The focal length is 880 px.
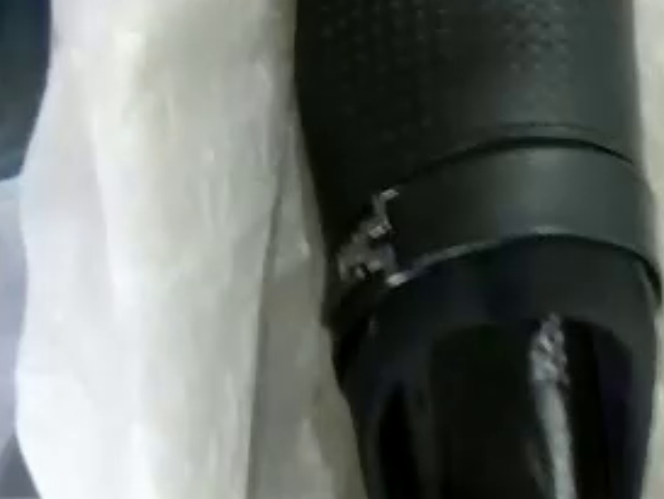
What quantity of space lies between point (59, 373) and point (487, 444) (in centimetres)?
10.4

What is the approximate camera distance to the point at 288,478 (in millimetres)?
236

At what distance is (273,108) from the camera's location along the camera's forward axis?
0.209m

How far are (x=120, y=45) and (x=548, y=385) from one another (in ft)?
0.398

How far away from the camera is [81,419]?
0.650 ft

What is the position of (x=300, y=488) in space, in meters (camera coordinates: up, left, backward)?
(-0.065, 0.010, -0.236)

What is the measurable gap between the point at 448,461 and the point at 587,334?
4.6 centimetres

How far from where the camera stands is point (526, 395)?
20.1 centimetres

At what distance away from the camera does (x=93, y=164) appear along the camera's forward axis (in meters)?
0.173

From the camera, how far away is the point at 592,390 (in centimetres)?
19.8

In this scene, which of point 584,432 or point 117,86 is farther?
point 584,432

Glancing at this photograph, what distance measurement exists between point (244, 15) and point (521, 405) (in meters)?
0.110

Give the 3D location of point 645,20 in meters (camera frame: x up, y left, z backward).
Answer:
(0.072, -0.094, -0.254)

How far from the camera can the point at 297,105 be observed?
21.5cm

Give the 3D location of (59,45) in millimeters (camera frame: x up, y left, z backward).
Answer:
(44, 58, -179)

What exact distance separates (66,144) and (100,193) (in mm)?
17

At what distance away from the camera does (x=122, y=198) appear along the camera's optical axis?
173 millimetres

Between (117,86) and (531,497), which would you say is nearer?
(117,86)

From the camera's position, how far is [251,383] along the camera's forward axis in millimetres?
211

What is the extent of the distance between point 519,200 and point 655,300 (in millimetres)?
42

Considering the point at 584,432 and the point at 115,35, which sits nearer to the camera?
the point at 115,35
